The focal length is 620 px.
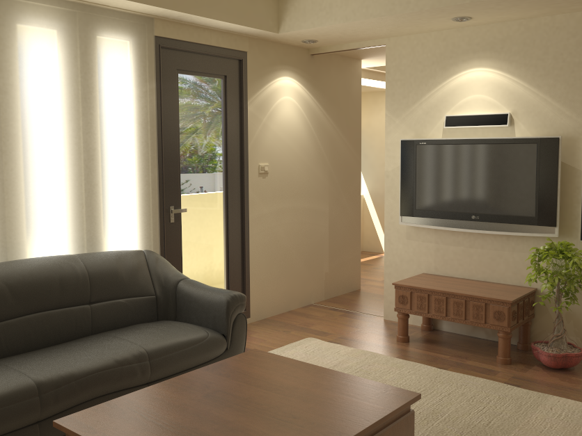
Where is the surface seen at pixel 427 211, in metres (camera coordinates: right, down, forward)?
(1.17, -0.05, 5.29)

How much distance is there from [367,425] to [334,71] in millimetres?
4648

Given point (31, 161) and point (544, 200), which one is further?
point (544, 200)

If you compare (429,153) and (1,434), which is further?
(429,153)

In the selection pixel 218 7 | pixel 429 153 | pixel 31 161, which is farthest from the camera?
pixel 429 153

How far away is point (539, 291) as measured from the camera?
190 inches

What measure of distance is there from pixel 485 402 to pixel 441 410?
33 cm

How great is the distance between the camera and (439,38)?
205 inches

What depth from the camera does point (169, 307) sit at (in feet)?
14.4

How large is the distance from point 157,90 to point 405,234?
2496 millimetres

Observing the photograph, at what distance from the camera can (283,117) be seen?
5909 millimetres

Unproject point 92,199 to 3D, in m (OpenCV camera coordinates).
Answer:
(-1.40, -0.13, 4.40)

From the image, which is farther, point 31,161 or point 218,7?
point 218,7

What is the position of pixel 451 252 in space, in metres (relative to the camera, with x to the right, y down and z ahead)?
(1.39, 0.29, 5.30)

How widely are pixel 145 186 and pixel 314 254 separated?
2.24 meters

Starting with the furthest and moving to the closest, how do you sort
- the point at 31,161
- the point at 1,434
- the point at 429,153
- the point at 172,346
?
the point at 429,153 → the point at 31,161 → the point at 172,346 → the point at 1,434

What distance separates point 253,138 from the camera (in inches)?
221

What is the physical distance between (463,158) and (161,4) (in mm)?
2638

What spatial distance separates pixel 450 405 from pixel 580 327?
1.51 m

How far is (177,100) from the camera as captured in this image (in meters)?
4.98

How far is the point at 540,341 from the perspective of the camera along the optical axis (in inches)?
182

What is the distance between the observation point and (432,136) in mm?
5325

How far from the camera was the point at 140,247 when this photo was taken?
474 cm
